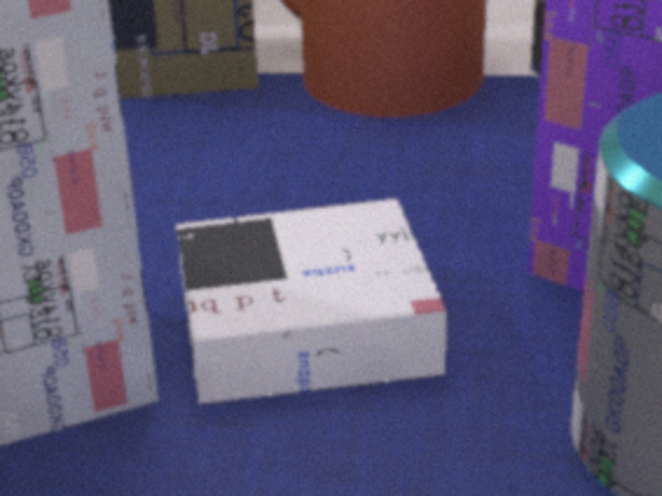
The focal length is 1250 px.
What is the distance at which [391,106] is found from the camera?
588 mm

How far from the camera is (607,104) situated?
1.408ft

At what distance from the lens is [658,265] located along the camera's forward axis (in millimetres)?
334

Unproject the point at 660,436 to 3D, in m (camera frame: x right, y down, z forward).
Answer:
(0.090, 0.052, 0.360)

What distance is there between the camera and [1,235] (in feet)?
1.205

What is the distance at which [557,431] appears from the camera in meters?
0.412

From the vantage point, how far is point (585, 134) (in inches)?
17.31

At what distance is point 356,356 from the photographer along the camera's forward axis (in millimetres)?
425

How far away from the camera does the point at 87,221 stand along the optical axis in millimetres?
377

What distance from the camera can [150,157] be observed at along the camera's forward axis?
56.6 cm
